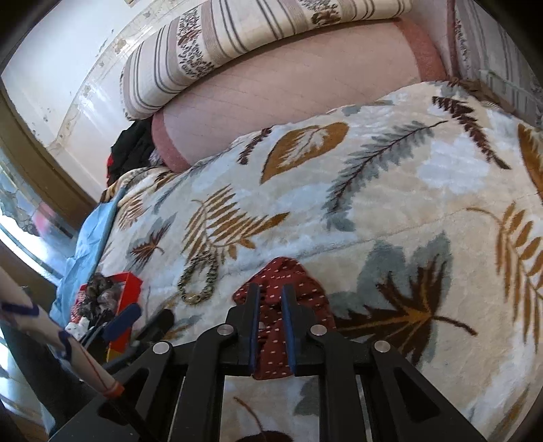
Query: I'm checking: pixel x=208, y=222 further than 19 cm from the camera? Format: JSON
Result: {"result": true}
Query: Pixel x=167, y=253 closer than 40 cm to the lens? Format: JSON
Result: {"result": true}
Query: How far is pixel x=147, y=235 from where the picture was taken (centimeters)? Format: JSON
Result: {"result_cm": 36.6}
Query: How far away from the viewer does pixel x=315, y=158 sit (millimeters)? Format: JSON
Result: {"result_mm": 266}
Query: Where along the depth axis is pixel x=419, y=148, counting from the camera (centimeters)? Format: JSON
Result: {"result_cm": 19.0}
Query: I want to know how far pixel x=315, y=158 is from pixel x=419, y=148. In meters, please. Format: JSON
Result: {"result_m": 0.144}
